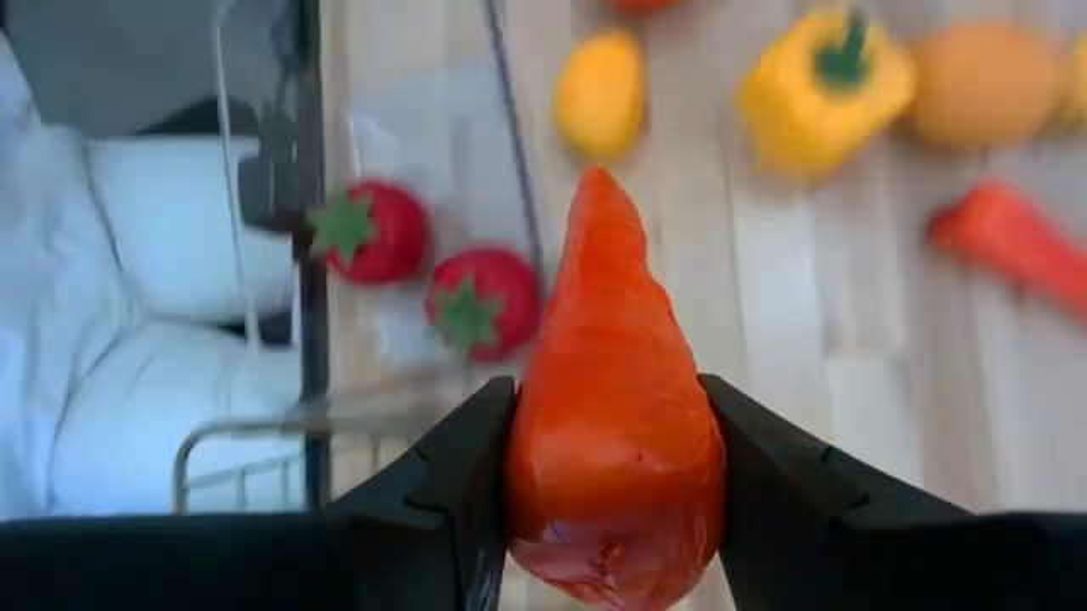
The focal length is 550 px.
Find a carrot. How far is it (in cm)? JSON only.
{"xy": [617, 447], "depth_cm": 8.1}
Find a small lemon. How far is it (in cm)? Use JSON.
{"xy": [602, 82], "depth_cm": 30.5}
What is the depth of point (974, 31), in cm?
26.7
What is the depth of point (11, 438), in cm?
46.9
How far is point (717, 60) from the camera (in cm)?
34.0
